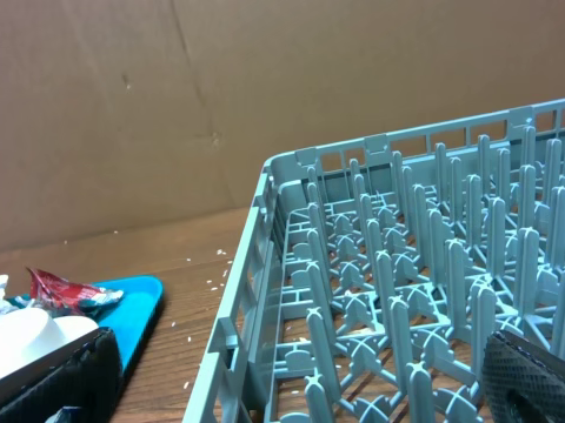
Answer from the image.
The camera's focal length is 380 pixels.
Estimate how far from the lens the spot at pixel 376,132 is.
About 0.580 m.
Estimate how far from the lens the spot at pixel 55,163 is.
About 0.631 m.
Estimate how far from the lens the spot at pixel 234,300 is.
About 0.258 m.
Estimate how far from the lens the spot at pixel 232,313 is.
About 0.248 m.
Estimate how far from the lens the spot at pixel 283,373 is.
About 0.301 m.
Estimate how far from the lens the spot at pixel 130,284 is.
About 0.479 m.
